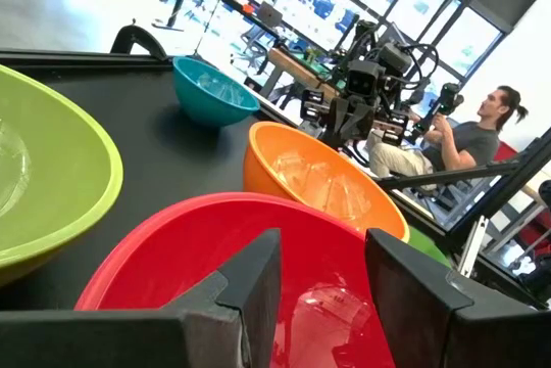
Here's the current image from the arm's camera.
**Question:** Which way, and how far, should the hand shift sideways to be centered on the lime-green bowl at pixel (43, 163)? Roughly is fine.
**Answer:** Left: 20 cm

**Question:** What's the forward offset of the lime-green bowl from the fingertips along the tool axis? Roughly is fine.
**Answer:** About 15 cm

